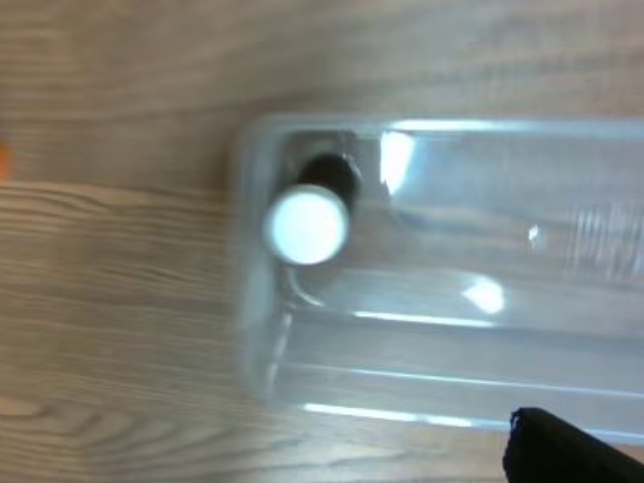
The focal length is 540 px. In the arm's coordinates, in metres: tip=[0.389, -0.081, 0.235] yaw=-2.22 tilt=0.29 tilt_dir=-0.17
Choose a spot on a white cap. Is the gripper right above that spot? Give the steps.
White cap: at (305, 227)
Where the gripper would land: (287, 258)
Gap right in the image ≈ 0.007 m
Gap up in the image ≈ 0.014 m
Image right, in the arm's axes = (cos(yaw), sin(yaw)) = (cos(-2.22), sin(-2.22)) = (-0.605, -0.797)
Image up, in the arm's axes = (-sin(yaw), cos(yaw)) = (0.797, -0.605)
Move = gap right × image right + gap up × image up = 0.007 × (-0.605, -0.797) + 0.014 × (0.797, -0.605) = (0.007, -0.014) m
New position = tip + move = (0.389, -0.081) + (0.007, -0.014) = (0.396, -0.095) m
Length of the move = √(0.007² + (-0.014)²) = 0.016 m
Lined up (within 0.02 m)? 0.016 < 0.02, so yes
